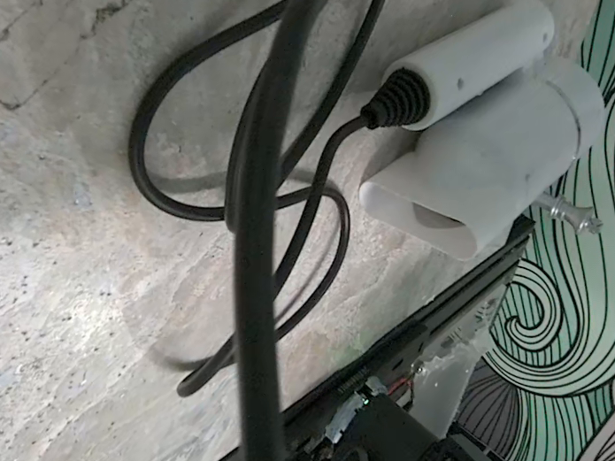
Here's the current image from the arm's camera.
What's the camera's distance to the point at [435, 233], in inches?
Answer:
~12.0 inches
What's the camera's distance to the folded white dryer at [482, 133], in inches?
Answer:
~12.2 inches
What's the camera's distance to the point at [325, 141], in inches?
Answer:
~10.8 inches
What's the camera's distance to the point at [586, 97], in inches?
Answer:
~13.9 inches
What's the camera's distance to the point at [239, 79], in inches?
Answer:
~8.4 inches
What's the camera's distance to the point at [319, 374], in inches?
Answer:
~15.6 inches
